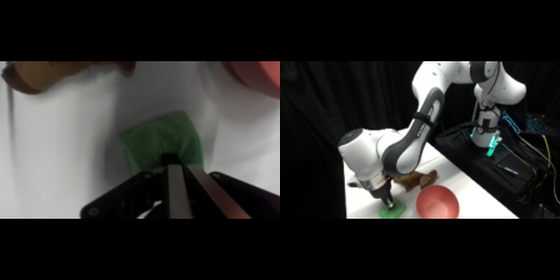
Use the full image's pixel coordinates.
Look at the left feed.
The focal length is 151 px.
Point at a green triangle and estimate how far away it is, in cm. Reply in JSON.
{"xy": [163, 141], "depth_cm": 15.6}
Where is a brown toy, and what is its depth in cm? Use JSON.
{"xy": [44, 74], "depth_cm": 12.5}
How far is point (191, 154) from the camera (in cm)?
16.1
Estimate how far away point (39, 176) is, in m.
0.172
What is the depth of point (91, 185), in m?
0.183
